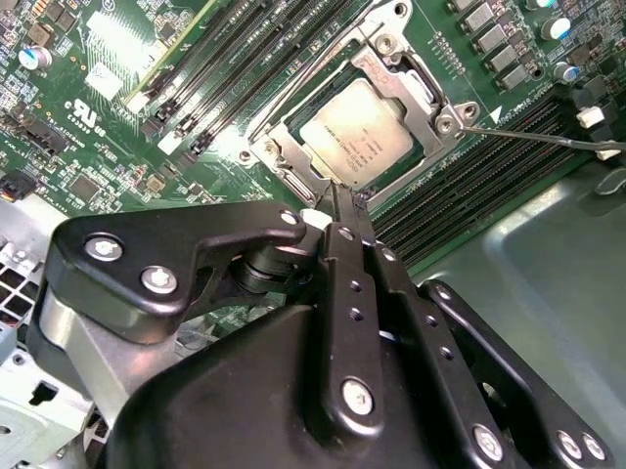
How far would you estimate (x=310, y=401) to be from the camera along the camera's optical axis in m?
0.064

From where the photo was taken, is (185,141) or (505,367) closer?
(505,367)

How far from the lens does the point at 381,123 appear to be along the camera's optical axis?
17.5cm

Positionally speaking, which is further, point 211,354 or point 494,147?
point 494,147

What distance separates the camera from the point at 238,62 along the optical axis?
0.165 metres

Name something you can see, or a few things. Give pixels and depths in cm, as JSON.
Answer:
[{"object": "socket", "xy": [311, 106], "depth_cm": 17.5}, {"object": "cover", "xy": [427, 98], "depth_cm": 16.8}, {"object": "thin metal lever", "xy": [533, 137], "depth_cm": 14.9}, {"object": "chip", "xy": [354, 135], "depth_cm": 17.8}]

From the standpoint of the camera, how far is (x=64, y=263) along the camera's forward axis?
0.213ft

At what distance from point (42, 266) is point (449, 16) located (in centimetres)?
26.5

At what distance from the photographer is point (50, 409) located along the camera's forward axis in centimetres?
16.1

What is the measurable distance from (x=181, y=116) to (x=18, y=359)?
12.2cm

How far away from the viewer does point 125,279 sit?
0.217ft

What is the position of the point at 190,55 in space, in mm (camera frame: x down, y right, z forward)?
(-75, -51, 162)

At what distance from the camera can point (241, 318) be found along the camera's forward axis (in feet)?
0.807

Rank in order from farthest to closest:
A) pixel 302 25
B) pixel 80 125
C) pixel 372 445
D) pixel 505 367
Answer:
pixel 80 125 → pixel 302 25 → pixel 505 367 → pixel 372 445

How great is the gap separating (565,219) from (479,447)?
0.541ft

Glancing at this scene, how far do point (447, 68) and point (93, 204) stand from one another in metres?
0.188

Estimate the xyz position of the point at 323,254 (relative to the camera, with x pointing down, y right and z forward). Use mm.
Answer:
(6, 3, 108)

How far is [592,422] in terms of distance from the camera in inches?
5.00
